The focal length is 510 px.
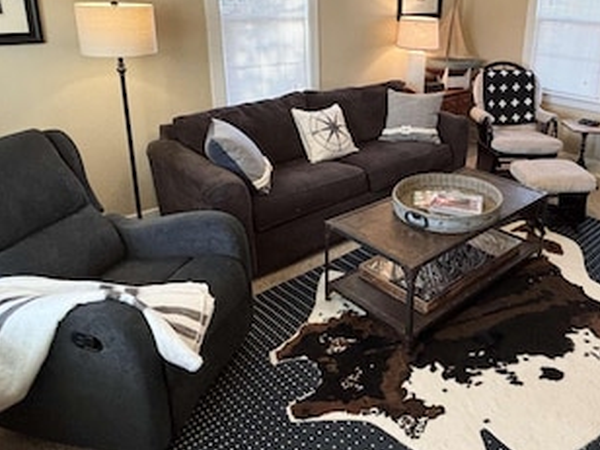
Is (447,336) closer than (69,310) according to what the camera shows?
No

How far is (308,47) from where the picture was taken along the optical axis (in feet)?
13.0

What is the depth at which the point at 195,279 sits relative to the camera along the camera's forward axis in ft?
7.16

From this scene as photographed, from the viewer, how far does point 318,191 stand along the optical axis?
10.2 ft

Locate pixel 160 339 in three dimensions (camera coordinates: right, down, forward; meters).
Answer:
(-0.41, 0.34, 1.81)

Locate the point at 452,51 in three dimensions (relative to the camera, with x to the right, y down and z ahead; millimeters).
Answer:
(1530, -1729, 4651)

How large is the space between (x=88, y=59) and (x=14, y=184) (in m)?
1.24

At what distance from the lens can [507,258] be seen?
2.68 meters

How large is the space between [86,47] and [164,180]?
82 cm

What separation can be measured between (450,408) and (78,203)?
1805 millimetres

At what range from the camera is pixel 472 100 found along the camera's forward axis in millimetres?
4280

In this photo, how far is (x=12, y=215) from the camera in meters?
2.21

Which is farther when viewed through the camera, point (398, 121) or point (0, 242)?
point (398, 121)

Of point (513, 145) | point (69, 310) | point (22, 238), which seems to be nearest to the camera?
point (69, 310)

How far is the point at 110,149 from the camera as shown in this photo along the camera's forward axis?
11.4ft

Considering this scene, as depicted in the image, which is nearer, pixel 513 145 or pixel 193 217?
pixel 193 217

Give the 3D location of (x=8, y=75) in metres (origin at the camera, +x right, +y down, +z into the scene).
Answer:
(-1.51, -0.84, 2.99)

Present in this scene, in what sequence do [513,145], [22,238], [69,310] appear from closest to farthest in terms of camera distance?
[69,310] < [22,238] < [513,145]

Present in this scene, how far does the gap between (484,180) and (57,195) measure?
2089mm

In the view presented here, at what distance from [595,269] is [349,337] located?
1553 mm

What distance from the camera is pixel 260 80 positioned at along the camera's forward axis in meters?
3.87

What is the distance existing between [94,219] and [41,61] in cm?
119

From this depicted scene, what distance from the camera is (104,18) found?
108 inches
